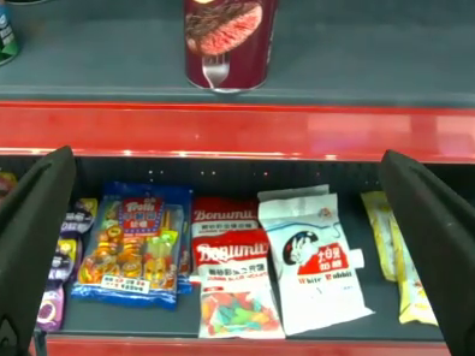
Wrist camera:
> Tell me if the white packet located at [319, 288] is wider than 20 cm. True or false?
false
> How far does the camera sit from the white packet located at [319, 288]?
Roughly 60.2 cm.
